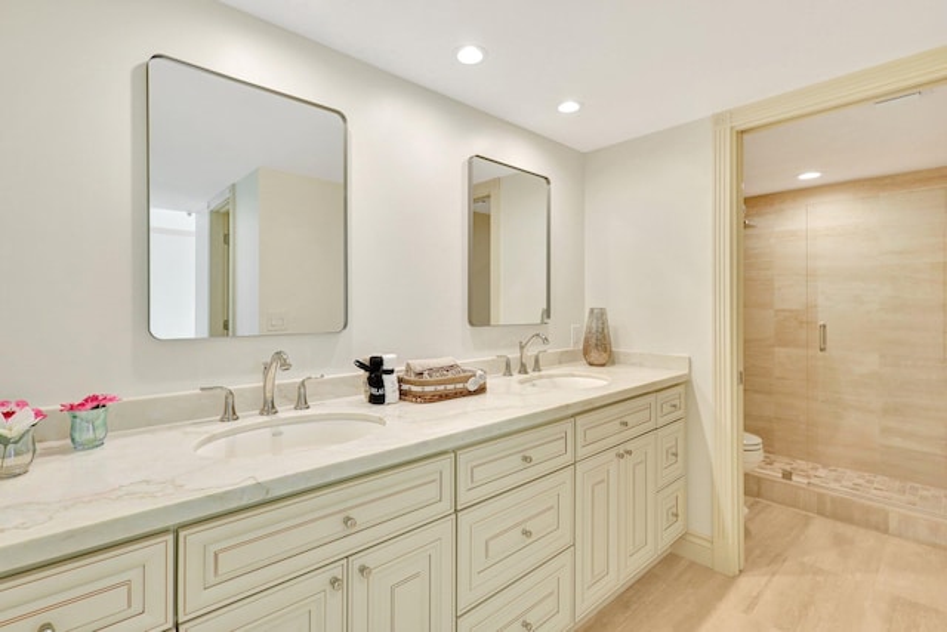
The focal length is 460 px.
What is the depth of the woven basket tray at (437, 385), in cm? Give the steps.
Endpoints: (399, 390), (487, 384)
Real size ~ 32.2 cm
Size in the image = sqrt((487 - 399)**2 + (390 - 384)**2) = 88 px
Depth = focal length * real size / size in the image = 460 * 32.2 / 88 = 168.3 cm
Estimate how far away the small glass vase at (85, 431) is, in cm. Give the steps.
Endpoints: (88, 409), (88, 450)
Real size ~ 9.7 cm
Size in the image = 450 - 409 = 41 px
Depth = focal length * real size / size in the image = 460 * 9.7 / 41 = 108.8 cm
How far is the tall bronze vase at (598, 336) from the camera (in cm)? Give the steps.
Endpoints: (597, 307), (597, 366)
Real size ~ 33.1 cm
Size in the image = 366 - 307 = 59 px
Depth = focal length * real size / size in the image = 460 * 33.1 / 59 = 258.1 cm
